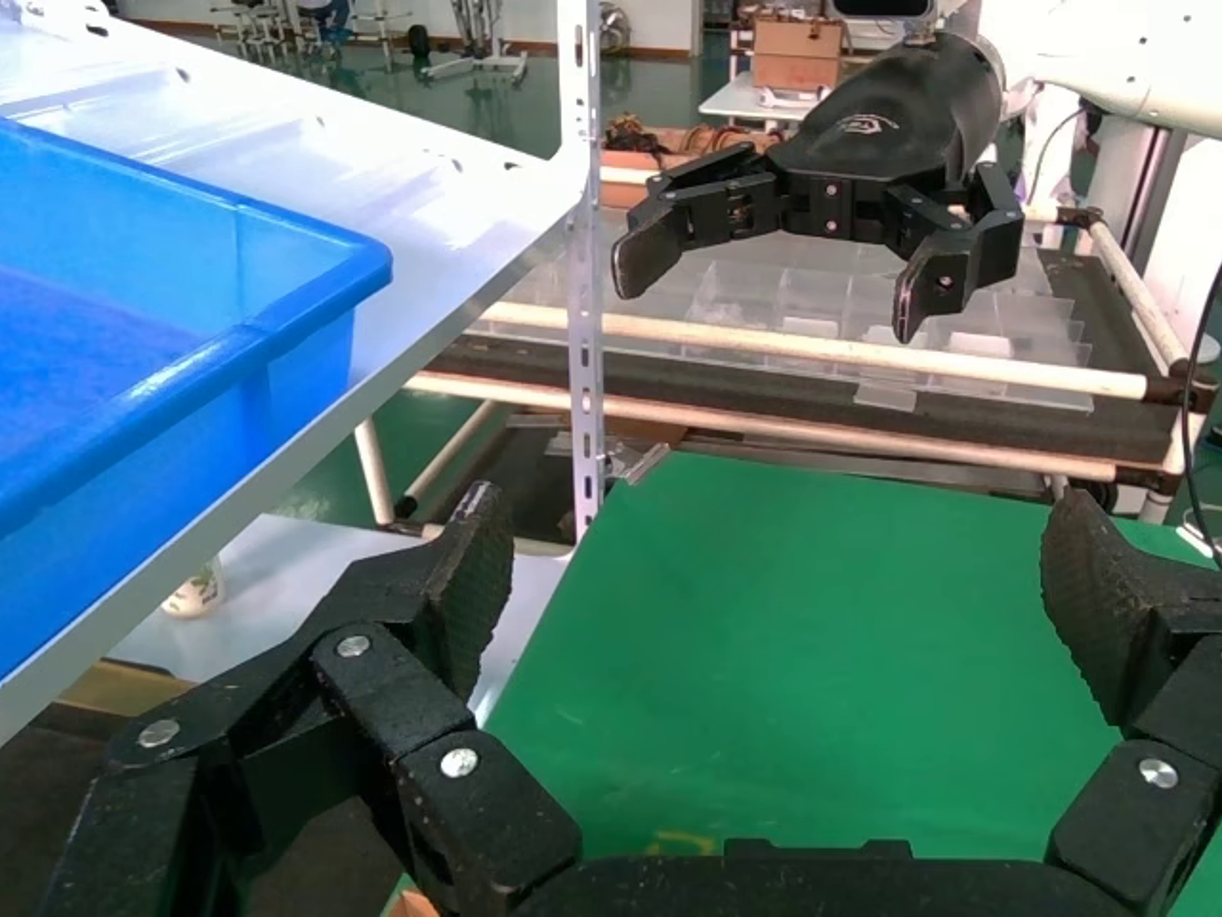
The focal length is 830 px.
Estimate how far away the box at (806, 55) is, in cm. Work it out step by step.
Real size ≈ 27.3 cm
Endpoints: (755, 55), (841, 55)
Size in pixels = 841 - 755 = 86 px
Depth = focal length * real size / size in pixels = 830 * 27.3 / 86 = 263.5 cm
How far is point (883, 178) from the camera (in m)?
0.30
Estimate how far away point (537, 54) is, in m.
4.93
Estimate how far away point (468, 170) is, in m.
0.57
